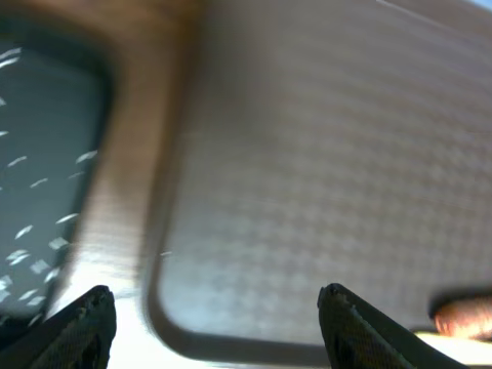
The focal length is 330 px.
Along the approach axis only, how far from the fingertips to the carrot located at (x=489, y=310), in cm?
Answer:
12.7cm
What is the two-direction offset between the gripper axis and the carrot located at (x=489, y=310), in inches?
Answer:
8.8in to the right; 5.4in down
